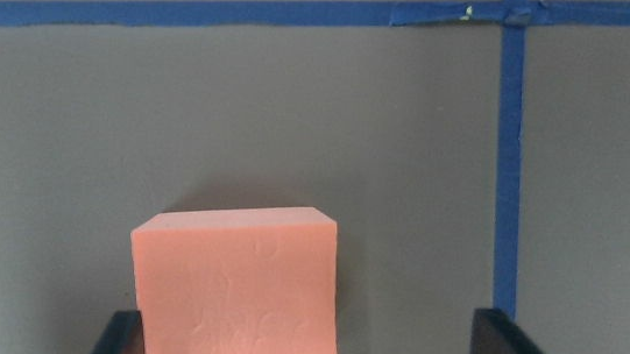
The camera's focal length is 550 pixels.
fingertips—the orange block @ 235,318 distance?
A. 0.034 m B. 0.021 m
B. 0.021 m
